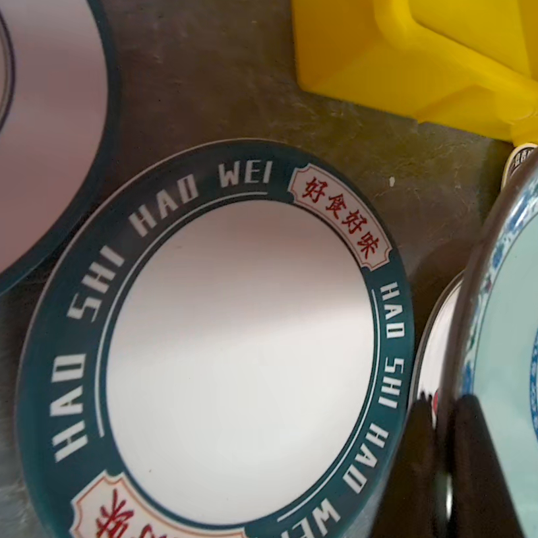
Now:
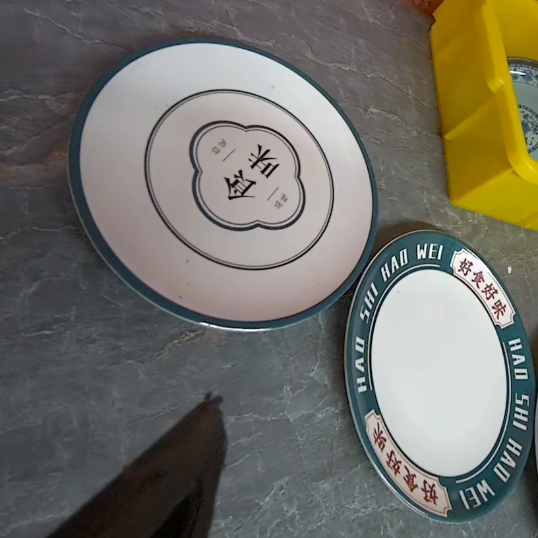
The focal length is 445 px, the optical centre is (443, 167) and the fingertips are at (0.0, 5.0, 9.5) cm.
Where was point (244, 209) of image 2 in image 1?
out of view
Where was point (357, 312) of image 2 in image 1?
[59, 309]
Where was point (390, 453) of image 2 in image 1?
[141, 533]
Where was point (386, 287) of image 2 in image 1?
[147, 246]
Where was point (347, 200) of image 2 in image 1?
[48, 89]
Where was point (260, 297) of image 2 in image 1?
out of view
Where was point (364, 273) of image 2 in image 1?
[82, 230]
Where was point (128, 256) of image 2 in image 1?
out of view
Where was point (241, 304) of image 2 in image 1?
out of view
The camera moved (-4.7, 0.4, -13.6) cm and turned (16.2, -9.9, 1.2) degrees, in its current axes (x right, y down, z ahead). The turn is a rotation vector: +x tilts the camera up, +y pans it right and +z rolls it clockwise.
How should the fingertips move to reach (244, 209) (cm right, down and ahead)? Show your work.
Match in image 1: out of view, so can't triangulate
Estimated depth ≈ 27.9 cm
Right of the camera = (x - centre x) × depth / focal length = (244 - 443) × 27.9 / 445 = -12.5 cm
Down from the camera = (y - centre y) × depth / focal length = (209 - 167) × 27.9 / 445 = 2.6 cm
From the fingertips = (right, down, depth) - fingertips = (-12.5, 2.6, 27.9) - (0.0, 5.0, 9.5) = (-12.5, -2.4, 18.4) cm
Between the fingers? no
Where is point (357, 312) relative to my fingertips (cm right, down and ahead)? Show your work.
Match in image 1: (59, 309)
Lens distortion: small
Corrected for the turn = (59, 309) rotated by (-16.2, 9.9, -1.2) degrees = (141, 443)
Disparity in x = 141 - 357 = -216 px
Pixels from centre = 141 - 443 = -302 px
Depth = (focal length × move right - pixels from centre × move ahead) / disparity = (445 × (-4.7) - (-302) × (-13.6)) / (-216) = (-2091.5 - 4107.2) / (-216) = -6198.7 / (-216) = 28.7 cm
Right of the camera ≈ -5.6 cm
Down from the camera ≈ 8.8 cm
From the fingertips = (right, down, depth) - fingertips = (-5.6, 8.8, 28.7) - (0.0, 5.0, 9.5) = (-5.6, 3.8, 19.2) cm
Between the fingers? no
